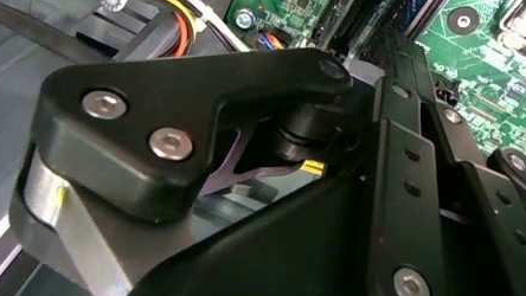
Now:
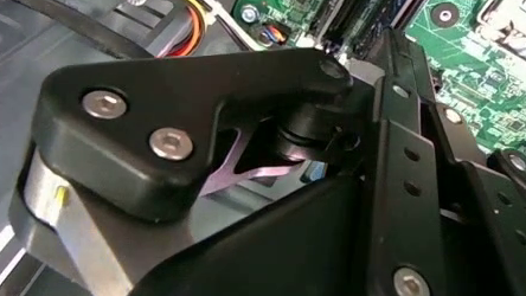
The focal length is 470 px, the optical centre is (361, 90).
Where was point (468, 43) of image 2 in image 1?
[488, 52]
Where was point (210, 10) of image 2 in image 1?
[199, 15]
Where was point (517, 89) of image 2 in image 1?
out of view
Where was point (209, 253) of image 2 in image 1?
on the gripper
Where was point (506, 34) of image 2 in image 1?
out of view
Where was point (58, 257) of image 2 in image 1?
on the gripper
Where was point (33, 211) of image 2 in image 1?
on the gripper
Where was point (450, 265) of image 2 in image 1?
on the gripper
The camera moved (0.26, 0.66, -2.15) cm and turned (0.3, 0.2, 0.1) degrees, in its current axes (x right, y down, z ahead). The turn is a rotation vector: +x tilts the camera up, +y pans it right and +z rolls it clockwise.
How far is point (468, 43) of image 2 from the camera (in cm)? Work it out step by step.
In image 1: (488, 52)
Lens distortion: small
Corrected for the turn = (488, 52) rotated by (-0.3, -0.2, -0.1) degrees = (486, 54)
Shift in x = 486 - 468 = 18 px
Pixels from centre = 486 - 361 = 125 px
Depth = (focal length × move right - pixels from centre × move ahead) / shift = (470 × 0.26 - 125 × (-2.15)) / 18 = (122.2 - (-268.75)) / 18 = 390.95 / 18 = 21.7 cm
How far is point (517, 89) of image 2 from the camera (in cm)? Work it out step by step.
In image 1: out of view, so can't triangulate
Estimated depth ≈ 22.1 cm
